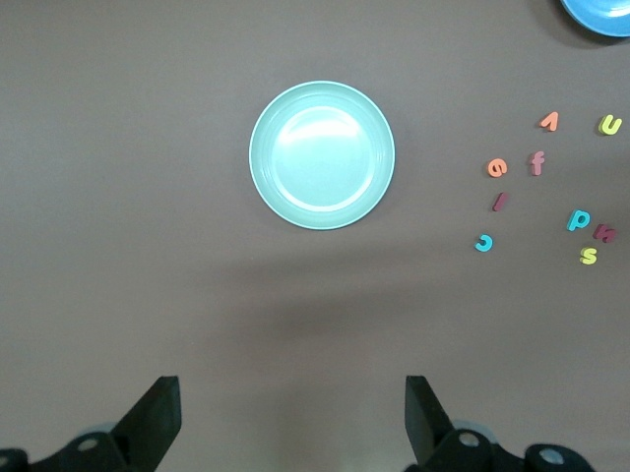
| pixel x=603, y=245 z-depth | 0.562 m |
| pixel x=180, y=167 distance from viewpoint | 0.543 m |
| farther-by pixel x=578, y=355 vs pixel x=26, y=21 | 0.086 m |
